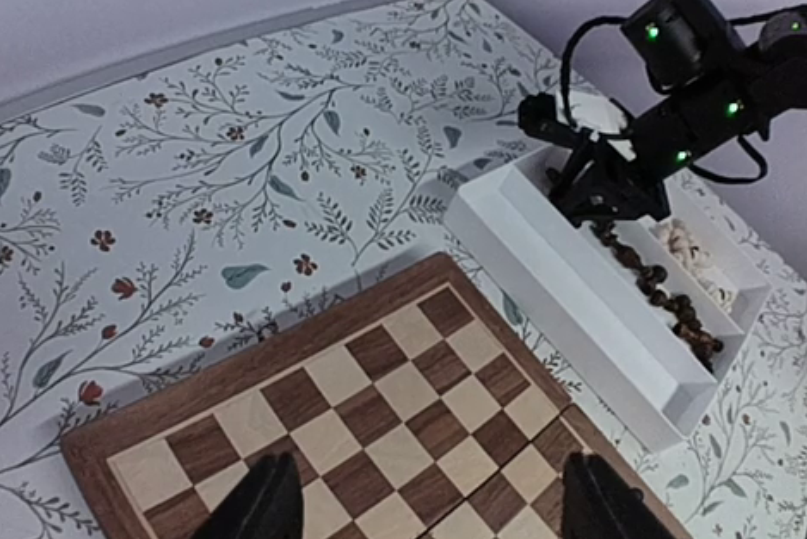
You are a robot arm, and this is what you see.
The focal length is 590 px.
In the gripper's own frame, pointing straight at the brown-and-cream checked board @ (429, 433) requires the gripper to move down.
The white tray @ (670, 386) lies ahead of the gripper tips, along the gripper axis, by 26.8 cm.
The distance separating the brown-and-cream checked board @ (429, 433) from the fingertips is 25.0 cm.
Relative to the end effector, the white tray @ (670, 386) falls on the right.
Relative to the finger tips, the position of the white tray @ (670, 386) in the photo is higher.
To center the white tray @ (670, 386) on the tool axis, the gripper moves 20.0 cm to the right and 25.7 cm down.
